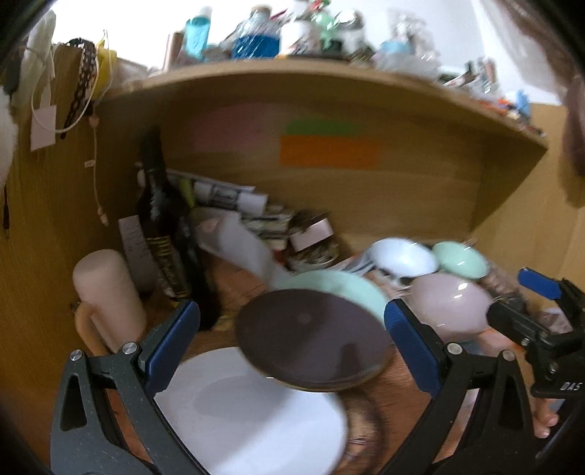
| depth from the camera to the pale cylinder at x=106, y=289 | 183 mm |
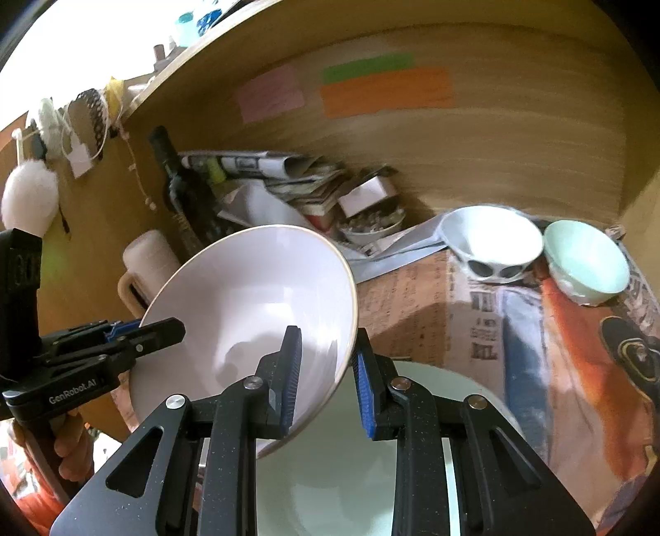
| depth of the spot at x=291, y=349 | 93 mm |
